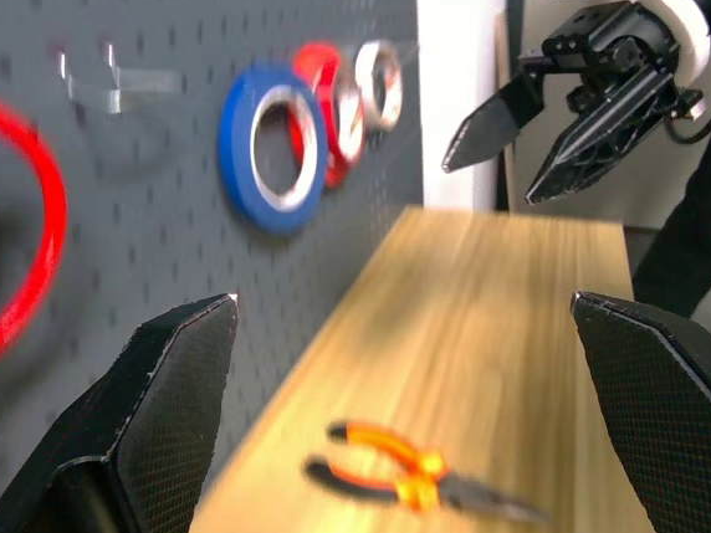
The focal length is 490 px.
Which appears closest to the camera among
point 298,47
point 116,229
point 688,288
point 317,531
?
point 116,229

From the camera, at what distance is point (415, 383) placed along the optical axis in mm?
409

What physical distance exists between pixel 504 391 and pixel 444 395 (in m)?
0.048

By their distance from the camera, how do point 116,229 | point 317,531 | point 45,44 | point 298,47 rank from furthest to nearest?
point 298,47 → point 317,531 → point 116,229 → point 45,44

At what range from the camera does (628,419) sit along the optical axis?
84mm

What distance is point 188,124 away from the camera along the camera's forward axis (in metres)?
0.277

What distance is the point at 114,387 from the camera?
2.63 inches

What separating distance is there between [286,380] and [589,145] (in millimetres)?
306

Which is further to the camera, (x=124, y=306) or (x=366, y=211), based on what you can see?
(x=366, y=211)

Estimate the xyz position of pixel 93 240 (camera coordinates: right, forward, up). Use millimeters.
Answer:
(-123, 229, 12)

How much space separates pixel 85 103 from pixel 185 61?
0.072 meters

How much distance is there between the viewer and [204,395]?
8.5cm

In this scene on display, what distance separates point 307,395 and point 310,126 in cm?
21.5

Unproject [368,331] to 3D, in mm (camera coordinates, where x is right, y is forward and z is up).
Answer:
(13, 471, -62)

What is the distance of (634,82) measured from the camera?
22.0cm

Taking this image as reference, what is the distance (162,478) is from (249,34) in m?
0.311

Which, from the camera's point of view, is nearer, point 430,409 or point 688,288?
point 430,409

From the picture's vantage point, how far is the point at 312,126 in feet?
1.197

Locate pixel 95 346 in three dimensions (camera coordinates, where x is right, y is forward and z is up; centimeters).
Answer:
(-12.7, 23.9, -3.9)

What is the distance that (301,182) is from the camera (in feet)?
1.220

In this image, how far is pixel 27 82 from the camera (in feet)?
0.632

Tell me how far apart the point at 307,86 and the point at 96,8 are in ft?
0.544

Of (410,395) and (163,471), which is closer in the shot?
(163,471)
